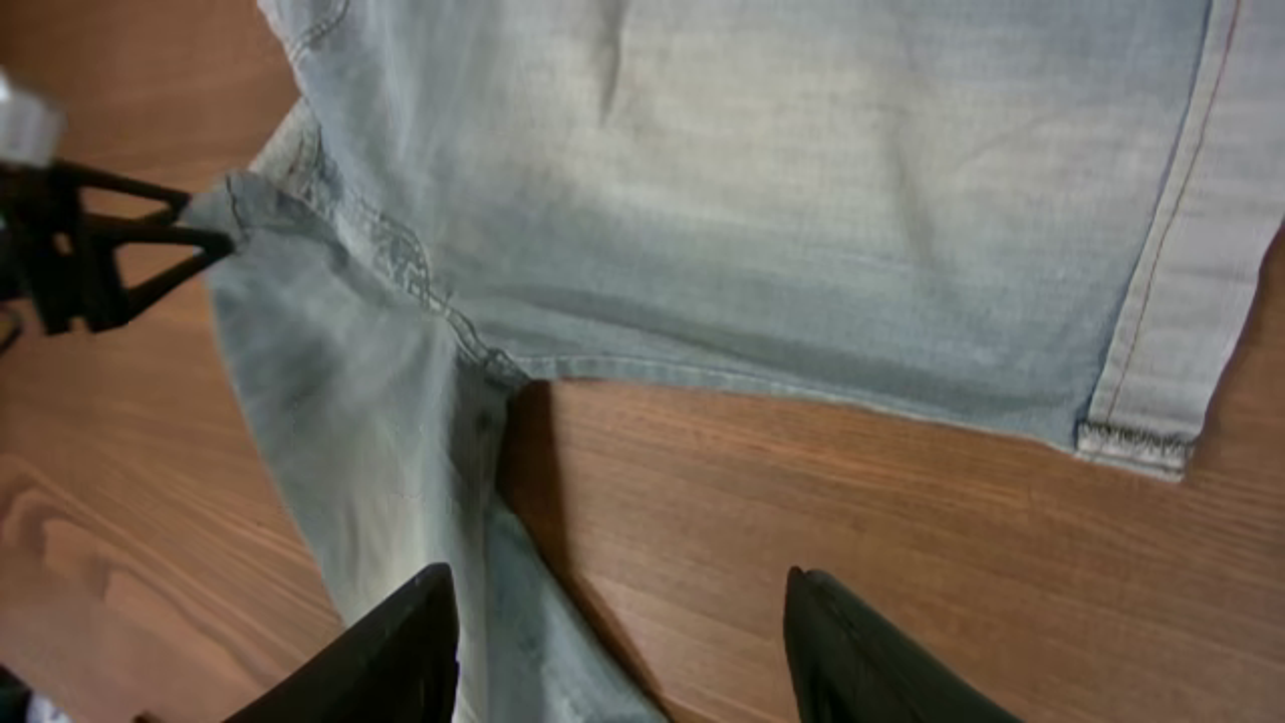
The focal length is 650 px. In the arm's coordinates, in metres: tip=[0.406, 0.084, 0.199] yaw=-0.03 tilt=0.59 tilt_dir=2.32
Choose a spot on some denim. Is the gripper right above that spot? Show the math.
Denim: pixel (908, 207)
Where the gripper would land: (843, 431)
Gap right in the picture ≈ 0.025 m
Gap up in the picture ≈ 0.095 m
Picture right, in the arm's axes = (cos(yaw), sin(yaw)) = (cos(-0.03), sin(-0.03)) = (1.000, -0.030)
Picture up, in the arm's axes = (-sin(yaw), cos(yaw)) = (0.030, 1.000)
Move = gap right * picture right + gap up * picture up = 0.025 * (1.000, -0.030) + 0.095 * (0.030, 1.000) = (0.028, 0.094) m
Target = tip + move = (0.406, 0.084) + (0.028, 0.094) = (0.434, 0.178) m
Length of the move = sqrt(0.028^2 + 0.094^2) = 0.098 m
Lined up (within 0.02 m)? 0.098 >= 0.02, so no
